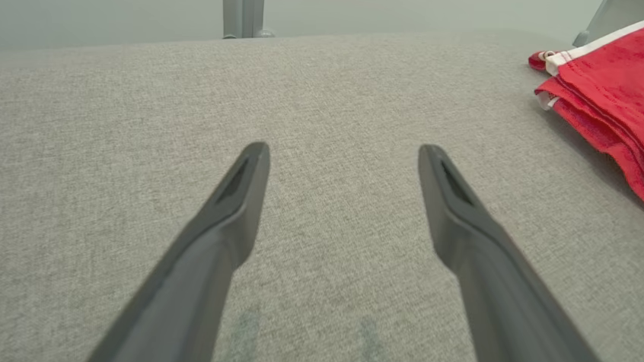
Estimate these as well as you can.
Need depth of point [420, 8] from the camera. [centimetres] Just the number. 75.4
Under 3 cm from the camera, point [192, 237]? no
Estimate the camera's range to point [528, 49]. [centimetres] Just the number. 45.0
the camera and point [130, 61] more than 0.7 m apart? no
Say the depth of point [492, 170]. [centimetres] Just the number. 23.6
